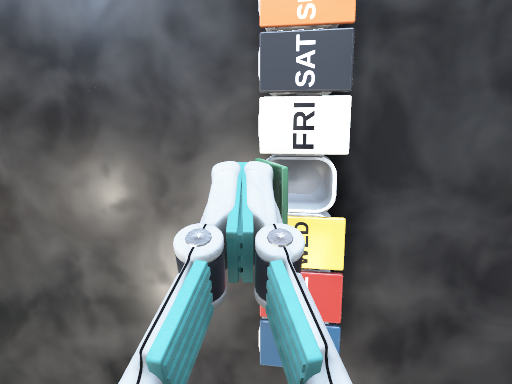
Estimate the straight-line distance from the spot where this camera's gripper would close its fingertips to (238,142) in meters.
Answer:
0.07

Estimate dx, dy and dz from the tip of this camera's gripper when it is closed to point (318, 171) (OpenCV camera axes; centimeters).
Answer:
(4.1, -1.7, 5.5)

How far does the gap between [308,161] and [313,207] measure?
0.087ft

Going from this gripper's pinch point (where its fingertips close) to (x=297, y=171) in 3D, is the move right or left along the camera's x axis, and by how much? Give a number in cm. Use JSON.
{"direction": "right", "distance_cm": 2.9}

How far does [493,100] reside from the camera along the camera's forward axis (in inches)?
6.81

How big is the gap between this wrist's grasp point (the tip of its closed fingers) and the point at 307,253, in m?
0.06

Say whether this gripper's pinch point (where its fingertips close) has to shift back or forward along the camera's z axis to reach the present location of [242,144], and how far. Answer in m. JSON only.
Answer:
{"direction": "forward", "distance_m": 0.062}

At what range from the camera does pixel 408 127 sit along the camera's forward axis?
0.18 metres

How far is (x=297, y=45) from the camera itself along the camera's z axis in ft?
0.52

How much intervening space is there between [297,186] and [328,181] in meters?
0.02

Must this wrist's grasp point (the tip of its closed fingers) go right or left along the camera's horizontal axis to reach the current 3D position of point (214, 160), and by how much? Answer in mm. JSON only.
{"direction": "left", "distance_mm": 19}

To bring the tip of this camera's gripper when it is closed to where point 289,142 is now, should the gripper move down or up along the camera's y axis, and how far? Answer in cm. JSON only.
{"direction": "up", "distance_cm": 3.0}

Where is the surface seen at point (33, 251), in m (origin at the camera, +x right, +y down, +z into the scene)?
(-0.154, 0.041, 0.235)

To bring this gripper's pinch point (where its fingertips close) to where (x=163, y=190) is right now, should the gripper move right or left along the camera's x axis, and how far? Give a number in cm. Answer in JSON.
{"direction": "left", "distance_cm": 5.2}

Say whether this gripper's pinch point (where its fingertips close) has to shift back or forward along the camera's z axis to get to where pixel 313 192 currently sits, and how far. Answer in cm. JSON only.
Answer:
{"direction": "forward", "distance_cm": 5.7}

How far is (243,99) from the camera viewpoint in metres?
0.19

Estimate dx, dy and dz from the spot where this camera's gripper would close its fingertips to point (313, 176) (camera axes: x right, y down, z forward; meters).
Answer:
(0.038, -0.014, 0.055)

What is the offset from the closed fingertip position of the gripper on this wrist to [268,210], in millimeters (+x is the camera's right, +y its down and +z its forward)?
(10, 1, -22)

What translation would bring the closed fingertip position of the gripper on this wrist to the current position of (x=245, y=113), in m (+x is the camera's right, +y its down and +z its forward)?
(-0.001, -0.050, 0.058)

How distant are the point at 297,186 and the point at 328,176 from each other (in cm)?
1.8
